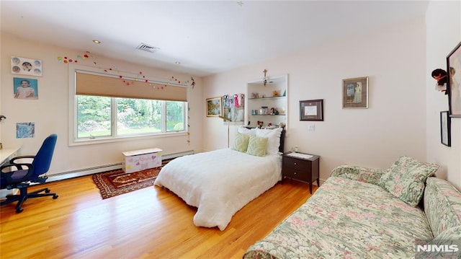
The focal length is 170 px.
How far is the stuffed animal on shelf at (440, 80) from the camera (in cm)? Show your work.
Endpoints: (442, 68), (445, 94)
True size ≈ 21.9 cm
Apparent size = √((445 - 442)² + (94 - 68)²) = 26 px
Distance from the camera = focal length · true size / apparent size = 170 · 21.9 / 26 = 143.2 cm
